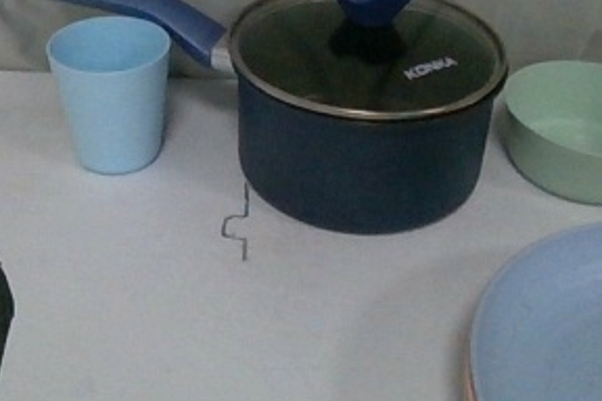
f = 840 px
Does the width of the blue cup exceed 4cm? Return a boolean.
True
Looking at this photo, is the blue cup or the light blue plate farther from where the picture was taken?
The blue cup.
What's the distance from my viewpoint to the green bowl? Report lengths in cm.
59.7cm.
